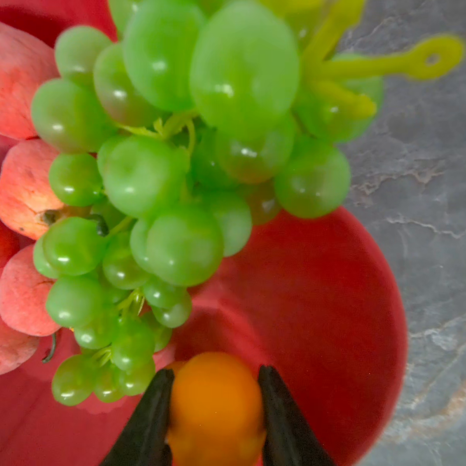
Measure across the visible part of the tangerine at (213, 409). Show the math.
Real size ≈ 2.8 cm
Endpoints: (170, 409), (263, 409)
Size in the image = 263 - 170 = 93 px
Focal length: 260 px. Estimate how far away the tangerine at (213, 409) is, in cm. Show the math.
Depth = focal length × real size / size in the image = 260 × 2.8 / 93 = 7.8 cm
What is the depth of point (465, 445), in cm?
12.0
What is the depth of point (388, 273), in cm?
7.5
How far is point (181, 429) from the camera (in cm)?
7.4
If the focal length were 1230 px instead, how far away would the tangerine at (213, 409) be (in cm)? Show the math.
Depth = focal length × real size / size in the image = 1230 × 2.8 / 93 = 37.0 cm
